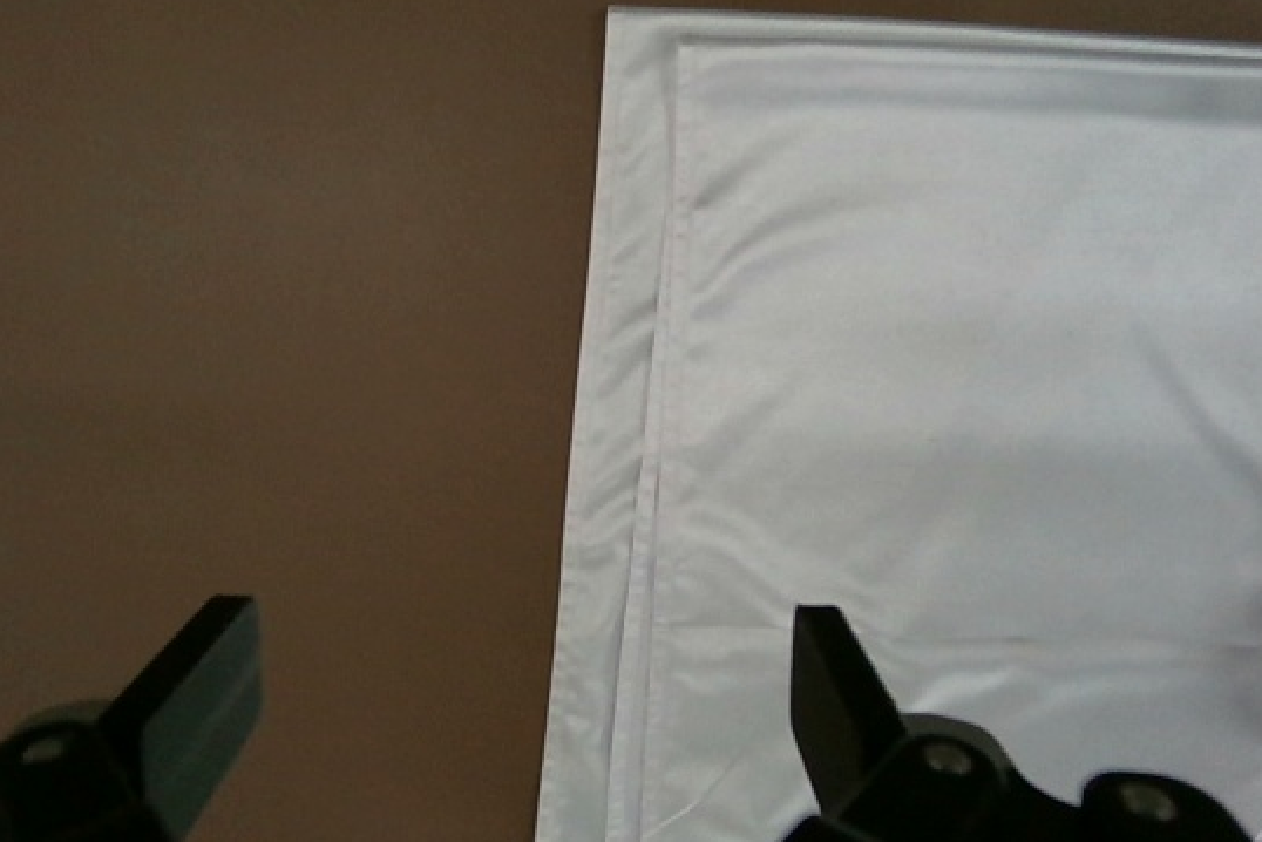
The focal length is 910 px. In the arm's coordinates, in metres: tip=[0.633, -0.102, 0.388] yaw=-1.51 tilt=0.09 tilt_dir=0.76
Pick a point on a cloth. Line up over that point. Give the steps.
Cloth: pixel (667, 744)
Going straight down, the gripper lands at: (607, 395)
Offset right in the image ≈ 0.033 m
Offset up in the image ≈ -0.216 m
Image right, in the arm's axes = (cos(yaw), sin(yaw)) = (cos(-1.51), sin(-1.51)) = (0.061, -0.998)
Image up, in the arm's axes = (-sin(yaw), cos(yaw)) = (0.998, 0.061)
Move = offset right · image right + offset up · image up = 0.033 · (0.061, -0.998) + (-0.216) · (0.998, 0.061) = (-0.214, -0.046) m
Target = tip + move = (0.633, -0.102) + (-0.214, -0.046) = (0.419, -0.148) m
Length of the move = √((-0.214)² + (-0.046)²) = 0.219 m
Lined up to begin with (within 0.02 m)? 0.219 ≥ 0.02, so no
